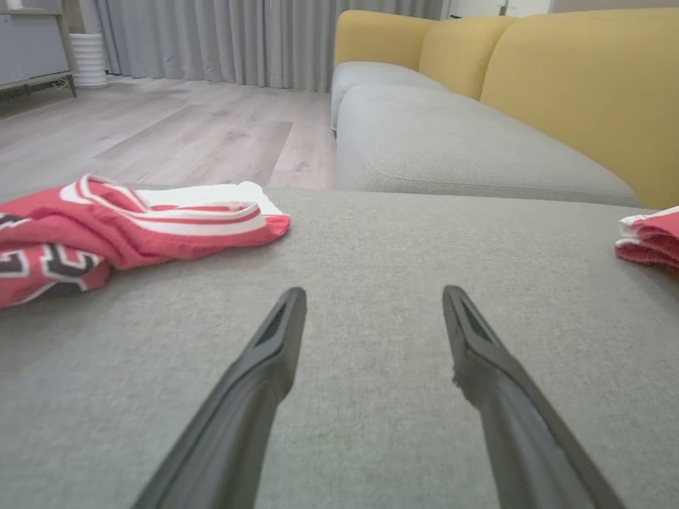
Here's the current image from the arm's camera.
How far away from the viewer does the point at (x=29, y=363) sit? 17.3 cm
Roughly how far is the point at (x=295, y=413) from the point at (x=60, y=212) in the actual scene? 17.7 cm
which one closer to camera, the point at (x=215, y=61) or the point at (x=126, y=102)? the point at (x=126, y=102)
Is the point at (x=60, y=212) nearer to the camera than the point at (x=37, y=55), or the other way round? the point at (x=60, y=212)
